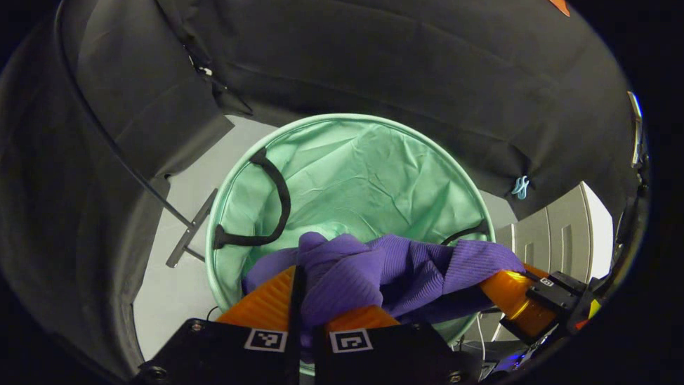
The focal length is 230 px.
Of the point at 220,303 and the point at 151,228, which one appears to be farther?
the point at 151,228

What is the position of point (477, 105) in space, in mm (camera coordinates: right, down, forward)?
(433, -290, 553)

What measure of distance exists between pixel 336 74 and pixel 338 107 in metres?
0.131

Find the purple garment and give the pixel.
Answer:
(381, 272)

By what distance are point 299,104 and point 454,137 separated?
54.0 cm

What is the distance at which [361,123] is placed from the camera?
9.95 inches

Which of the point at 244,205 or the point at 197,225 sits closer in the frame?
the point at 244,205

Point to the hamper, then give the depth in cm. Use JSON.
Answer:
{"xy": [354, 166], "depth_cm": 30.3}

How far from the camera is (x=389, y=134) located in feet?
0.885

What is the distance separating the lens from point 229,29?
1.363 ft

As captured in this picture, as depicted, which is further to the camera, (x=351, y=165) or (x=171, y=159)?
(x=171, y=159)

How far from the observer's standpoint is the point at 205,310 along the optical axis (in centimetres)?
38.3

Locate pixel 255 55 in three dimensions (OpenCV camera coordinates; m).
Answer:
(-0.238, -0.455, 0.504)

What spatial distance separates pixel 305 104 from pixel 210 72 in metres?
0.347

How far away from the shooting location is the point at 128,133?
36.4 cm

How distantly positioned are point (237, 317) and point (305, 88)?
2.224 feet

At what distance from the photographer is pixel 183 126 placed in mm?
521

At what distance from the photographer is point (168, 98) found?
43.4 centimetres

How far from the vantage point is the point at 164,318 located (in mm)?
336
